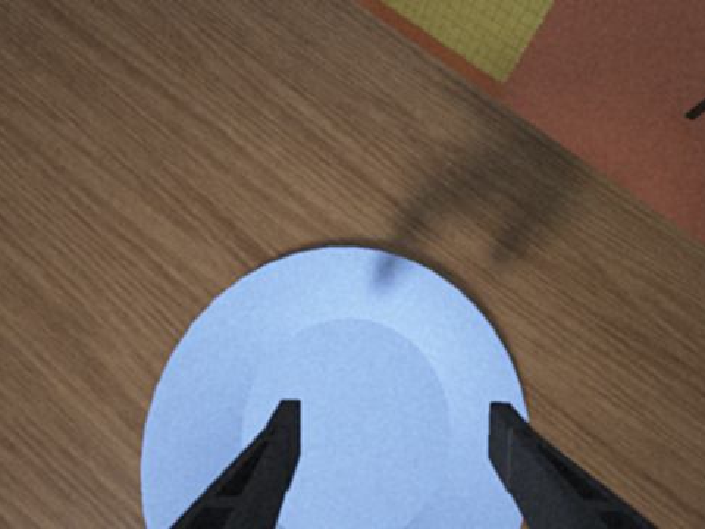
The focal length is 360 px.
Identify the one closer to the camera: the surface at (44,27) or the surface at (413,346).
Looking at the surface at (44,27) and the surface at (413,346), what sits nearer the lens is the surface at (413,346).
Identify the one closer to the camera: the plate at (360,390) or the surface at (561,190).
Looking at the plate at (360,390) and the surface at (561,190), what sits nearer the lens is the plate at (360,390).
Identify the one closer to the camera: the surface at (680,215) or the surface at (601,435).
Looking at the surface at (680,215) and the surface at (601,435), what sits nearer the lens is the surface at (601,435).
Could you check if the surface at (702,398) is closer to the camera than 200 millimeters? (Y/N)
N.
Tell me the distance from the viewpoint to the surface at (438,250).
The distance from the camera to the surface at (438,250) is 279 millimeters.
